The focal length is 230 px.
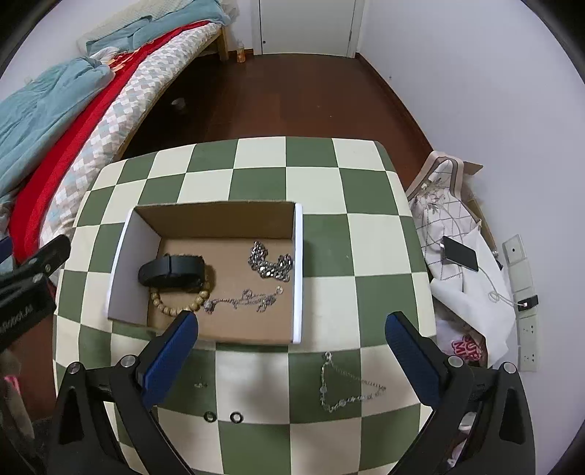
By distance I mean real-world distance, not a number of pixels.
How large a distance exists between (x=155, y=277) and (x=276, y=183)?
187 mm

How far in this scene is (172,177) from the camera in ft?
0.967

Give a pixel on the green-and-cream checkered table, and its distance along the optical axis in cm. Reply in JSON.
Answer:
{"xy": [365, 234], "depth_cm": 26.2}

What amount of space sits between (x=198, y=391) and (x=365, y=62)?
2.223 m

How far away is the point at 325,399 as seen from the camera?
7.43 inches

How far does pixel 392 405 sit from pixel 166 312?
0.876 ft

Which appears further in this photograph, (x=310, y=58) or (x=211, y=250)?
(x=310, y=58)

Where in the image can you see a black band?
(171, 269)

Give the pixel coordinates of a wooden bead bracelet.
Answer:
[179, 306]

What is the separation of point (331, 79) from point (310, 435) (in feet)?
5.739

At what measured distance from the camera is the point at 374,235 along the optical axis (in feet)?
0.858

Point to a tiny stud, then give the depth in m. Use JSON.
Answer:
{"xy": [200, 384], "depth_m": 0.190}

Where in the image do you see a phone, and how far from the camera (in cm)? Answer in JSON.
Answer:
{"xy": [459, 252], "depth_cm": 51.0}

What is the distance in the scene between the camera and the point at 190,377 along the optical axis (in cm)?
19.2

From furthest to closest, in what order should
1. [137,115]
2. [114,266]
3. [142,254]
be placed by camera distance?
[137,115]
[142,254]
[114,266]

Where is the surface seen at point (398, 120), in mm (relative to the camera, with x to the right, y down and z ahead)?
(640, -763, 1072)

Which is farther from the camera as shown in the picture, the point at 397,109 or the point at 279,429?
the point at 397,109

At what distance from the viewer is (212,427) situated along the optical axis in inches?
6.72

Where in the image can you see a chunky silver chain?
(270,264)

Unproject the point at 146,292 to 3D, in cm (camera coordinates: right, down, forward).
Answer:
(-16.4, 5.0, 21.4)

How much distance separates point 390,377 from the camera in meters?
0.196

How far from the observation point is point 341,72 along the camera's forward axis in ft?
4.282

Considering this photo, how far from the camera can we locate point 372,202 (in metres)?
0.281
